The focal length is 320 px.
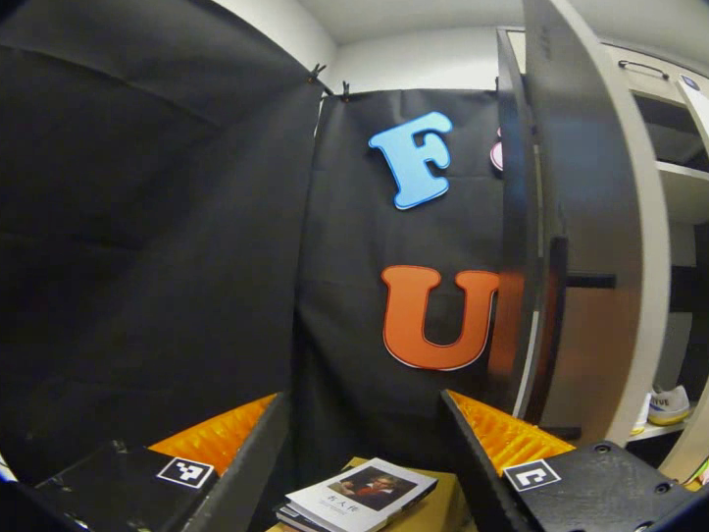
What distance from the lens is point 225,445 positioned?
9.3cm

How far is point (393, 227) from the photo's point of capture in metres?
0.809

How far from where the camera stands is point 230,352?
0.671 metres

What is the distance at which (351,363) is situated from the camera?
777 millimetres

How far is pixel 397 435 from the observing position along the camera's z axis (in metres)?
0.711

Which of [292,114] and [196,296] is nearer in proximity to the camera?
[196,296]

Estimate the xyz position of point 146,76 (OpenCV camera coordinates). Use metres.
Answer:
(-0.413, -0.408, 0.393)

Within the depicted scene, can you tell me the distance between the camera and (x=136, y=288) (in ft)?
1.562

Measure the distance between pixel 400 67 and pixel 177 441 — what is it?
1.722 m

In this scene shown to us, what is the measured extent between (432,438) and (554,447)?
0.748 meters

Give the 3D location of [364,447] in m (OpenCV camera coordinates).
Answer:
(0.018, 0.572, 0.739)

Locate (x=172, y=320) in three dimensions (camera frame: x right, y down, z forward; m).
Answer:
(-0.364, 0.124, 0.541)

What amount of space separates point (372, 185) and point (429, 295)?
0.381 m

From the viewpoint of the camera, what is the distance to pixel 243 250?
70.6 centimetres

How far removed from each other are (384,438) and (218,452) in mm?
787

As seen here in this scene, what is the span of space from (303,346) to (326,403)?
7.58 inches

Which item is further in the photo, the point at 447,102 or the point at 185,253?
the point at 447,102

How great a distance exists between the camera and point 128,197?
17.52 inches

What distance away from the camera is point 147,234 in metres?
0.492

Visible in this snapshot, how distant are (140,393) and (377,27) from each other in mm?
2128

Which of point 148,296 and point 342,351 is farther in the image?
point 342,351
